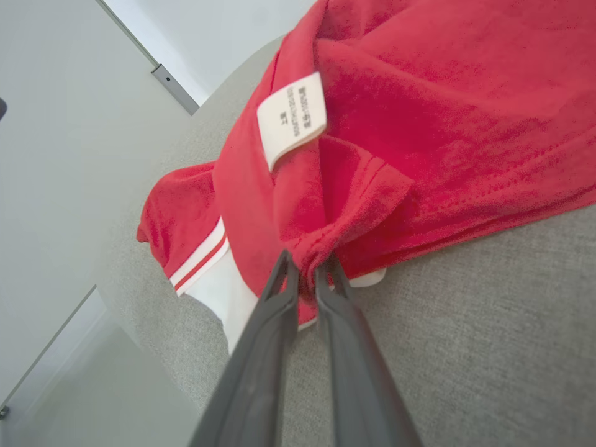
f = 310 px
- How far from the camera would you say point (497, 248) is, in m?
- 0.108 meters
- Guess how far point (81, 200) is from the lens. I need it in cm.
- 93.2 centimeters
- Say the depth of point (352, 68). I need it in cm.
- 13.9 centimeters
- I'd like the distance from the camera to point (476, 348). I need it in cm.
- 9.6 centimeters
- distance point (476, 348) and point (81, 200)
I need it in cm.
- 109.8 centimeters
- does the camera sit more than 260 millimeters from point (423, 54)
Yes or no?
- No
